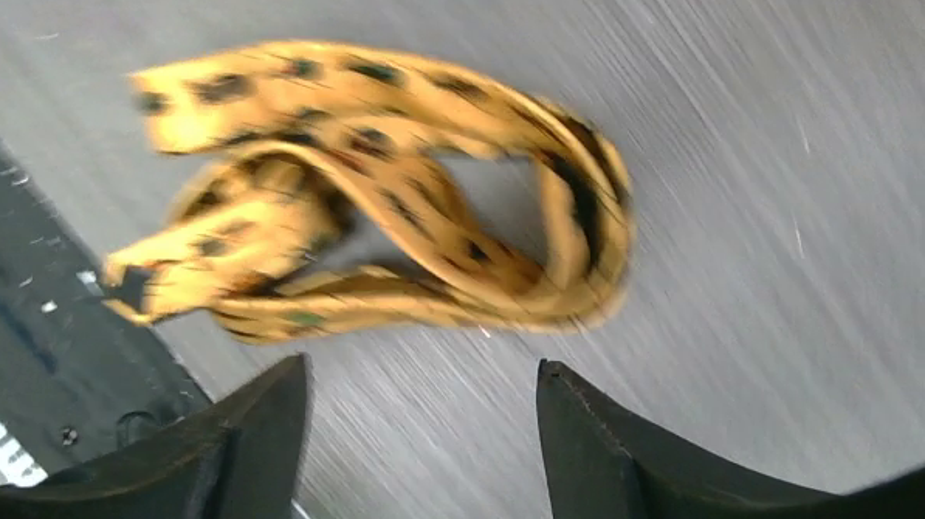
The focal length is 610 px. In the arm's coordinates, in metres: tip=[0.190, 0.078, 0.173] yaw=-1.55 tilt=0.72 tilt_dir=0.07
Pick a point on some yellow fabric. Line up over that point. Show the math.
Yellow fabric: at (327, 130)
Spot straight below the gripper: (436, 301)
Error right in the picture ≈ -0.052 m
Error up in the picture ≈ 0.075 m
Picture right, in the arm's axes = (cos(yaw), sin(yaw)) = (cos(-1.55), sin(-1.55)) = (0.021, -1.000)
Picture up, in the arm's axes = (-sin(yaw), cos(yaw)) = (1.000, 0.021)
Move = error right × picture right + error up × picture up = -0.052 × (0.021, -1.000) + 0.075 × (1.000, 0.021) = (0.074, 0.054) m
Target = tip + move = (0.190, 0.078) + (0.074, 0.054) = (0.264, 0.132) m
Length of the move = √(0.074² + 0.054²) = 0.092 m
Already lined up (within 0.02 m)? 0.092 ≥ 0.02, so no
